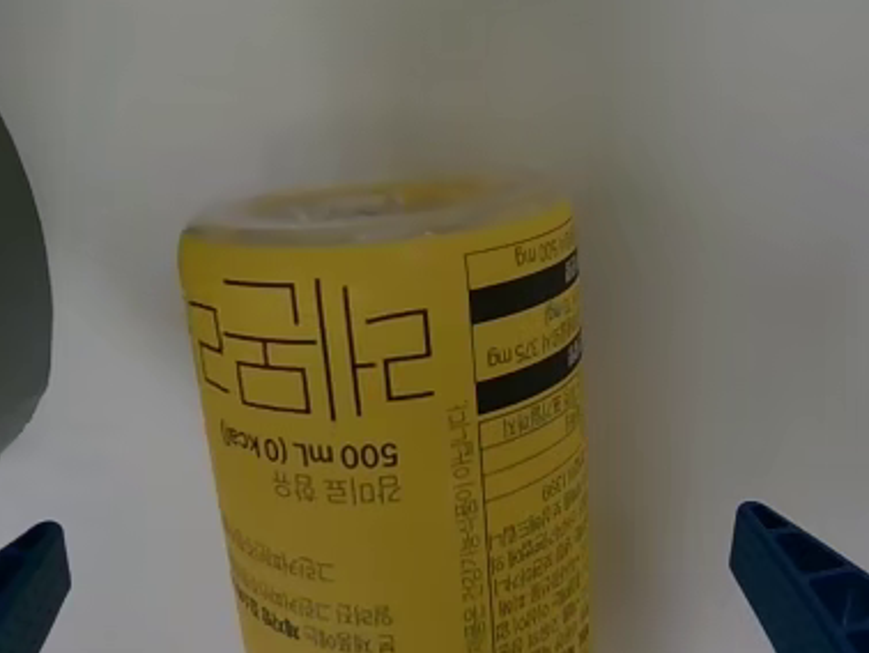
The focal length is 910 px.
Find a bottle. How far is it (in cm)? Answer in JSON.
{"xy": [405, 598], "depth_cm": 12.8}
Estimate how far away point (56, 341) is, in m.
0.24
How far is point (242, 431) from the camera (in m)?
0.13
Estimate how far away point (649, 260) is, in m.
0.16
